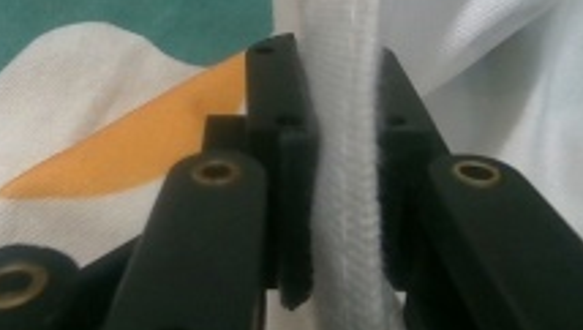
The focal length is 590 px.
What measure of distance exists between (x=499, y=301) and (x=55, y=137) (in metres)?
0.149

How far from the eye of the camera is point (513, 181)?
8.0 centimetres

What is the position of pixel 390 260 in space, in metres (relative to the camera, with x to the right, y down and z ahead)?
(0.015, 0.014, 0.090)

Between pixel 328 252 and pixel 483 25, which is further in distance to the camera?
pixel 483 25

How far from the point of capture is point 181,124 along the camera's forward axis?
0.552 feet

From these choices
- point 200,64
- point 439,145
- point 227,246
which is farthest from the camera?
point 200,64

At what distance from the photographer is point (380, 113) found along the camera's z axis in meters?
0.091

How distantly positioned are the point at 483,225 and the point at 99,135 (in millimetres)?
124

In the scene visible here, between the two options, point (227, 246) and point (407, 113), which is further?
point (407, 113)

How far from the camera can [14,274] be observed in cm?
6.5

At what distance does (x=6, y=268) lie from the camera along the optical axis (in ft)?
0.213

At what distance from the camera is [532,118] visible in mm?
174

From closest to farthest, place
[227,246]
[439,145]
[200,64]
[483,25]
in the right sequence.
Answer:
[227,246], [439,145], [483,25], [200,64]

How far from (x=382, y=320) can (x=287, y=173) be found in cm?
2.5

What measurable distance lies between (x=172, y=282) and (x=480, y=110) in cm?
13.6

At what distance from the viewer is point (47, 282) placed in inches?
2.50

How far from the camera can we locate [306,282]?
0.093m

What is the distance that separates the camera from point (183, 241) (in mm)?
68

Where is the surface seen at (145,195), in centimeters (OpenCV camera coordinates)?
(-4.0, 0.8, 16.3)

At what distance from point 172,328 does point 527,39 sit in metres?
0.162

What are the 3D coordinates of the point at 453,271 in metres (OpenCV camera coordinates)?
(0.019, 0.013, 0.072)

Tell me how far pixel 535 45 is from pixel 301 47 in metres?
0.106

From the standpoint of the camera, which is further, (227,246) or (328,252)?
(328,252)
